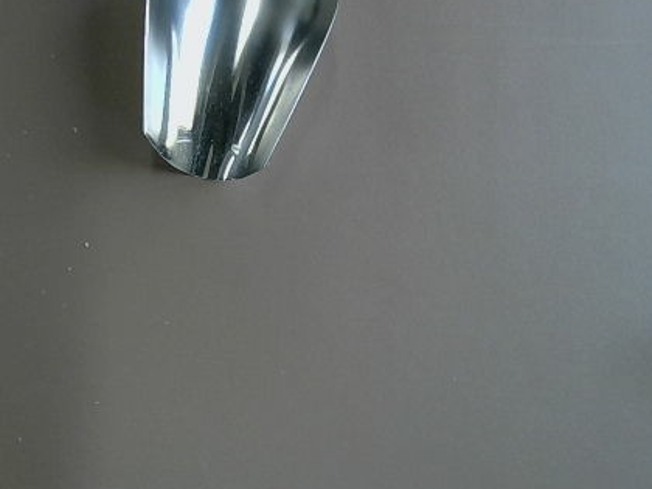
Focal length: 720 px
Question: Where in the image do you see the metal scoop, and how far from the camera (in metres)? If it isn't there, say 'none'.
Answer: (x=235, y=27), 0.381 meters

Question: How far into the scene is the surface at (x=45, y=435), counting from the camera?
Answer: 0.380 meters

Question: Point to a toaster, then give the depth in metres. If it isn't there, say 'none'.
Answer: none

